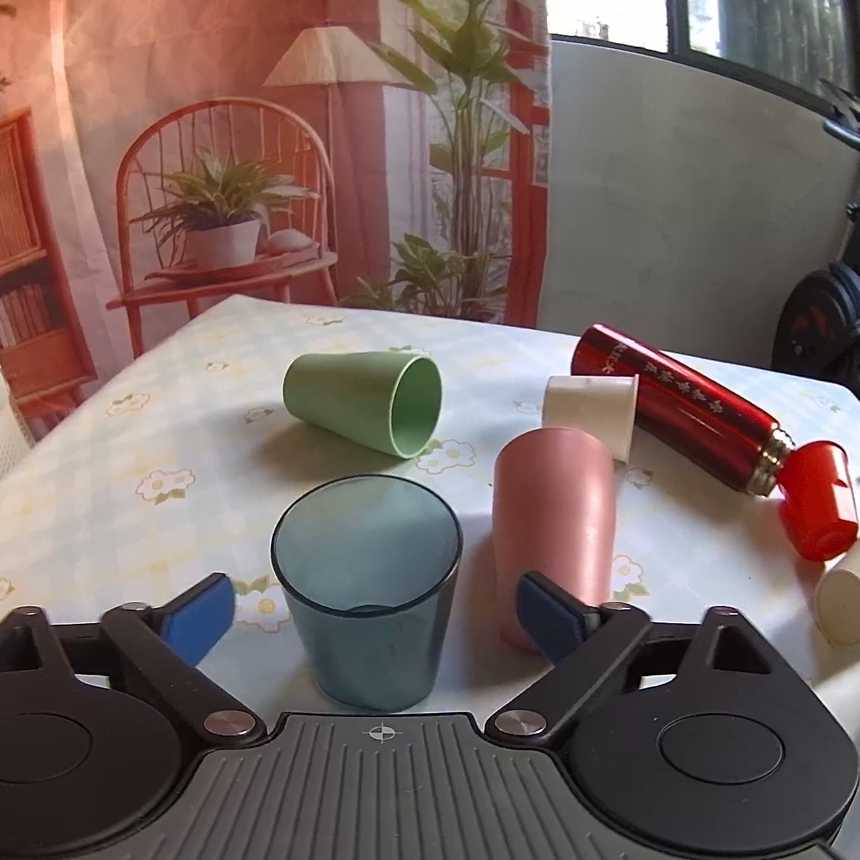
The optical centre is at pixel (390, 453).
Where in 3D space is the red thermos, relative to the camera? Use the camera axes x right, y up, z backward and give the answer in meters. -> [0.221, 0.044, -0.317]
